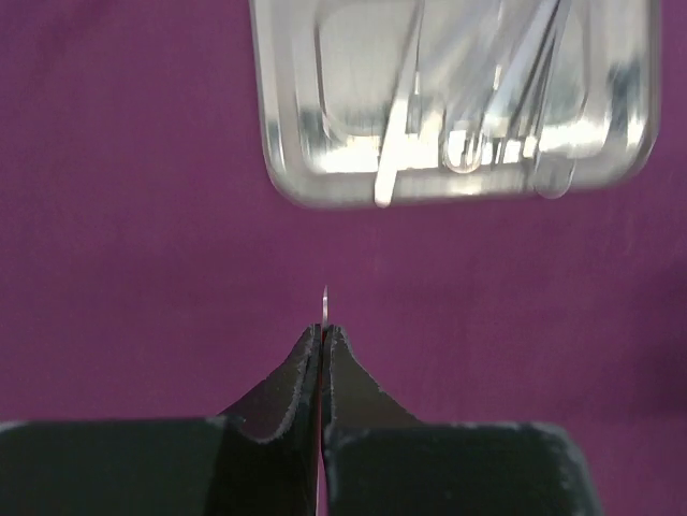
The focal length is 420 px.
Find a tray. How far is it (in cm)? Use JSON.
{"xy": [279, 160], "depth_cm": 26.6}
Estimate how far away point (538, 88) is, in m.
0.269
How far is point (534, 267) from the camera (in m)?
0.281
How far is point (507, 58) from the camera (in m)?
0.266
